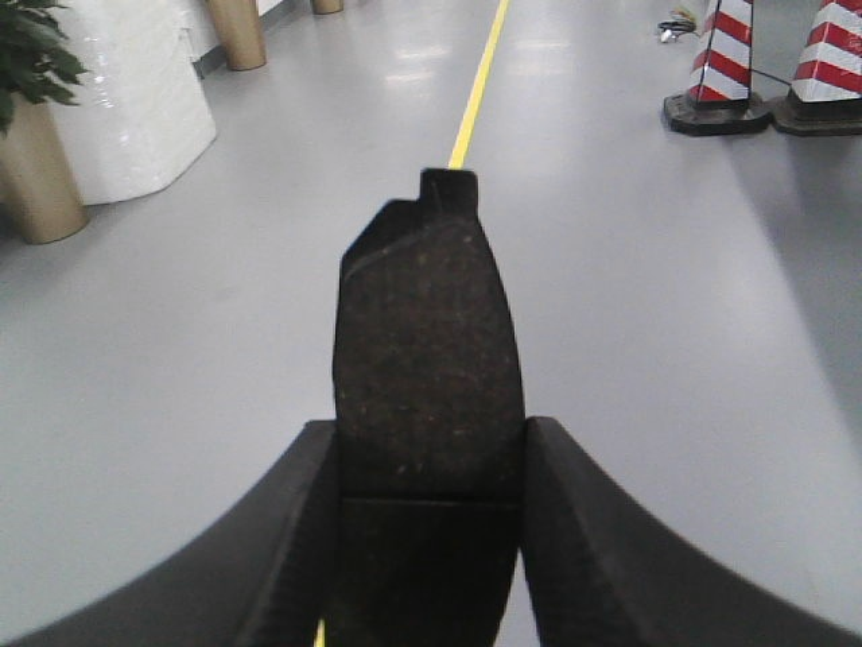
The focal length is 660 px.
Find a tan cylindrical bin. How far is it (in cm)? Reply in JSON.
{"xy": [41, 192], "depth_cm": 237.0}
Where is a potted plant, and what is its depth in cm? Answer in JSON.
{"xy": [37, 68], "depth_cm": 222.0}
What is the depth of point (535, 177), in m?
2.463
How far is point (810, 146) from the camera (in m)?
2.424
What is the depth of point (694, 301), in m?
1.765
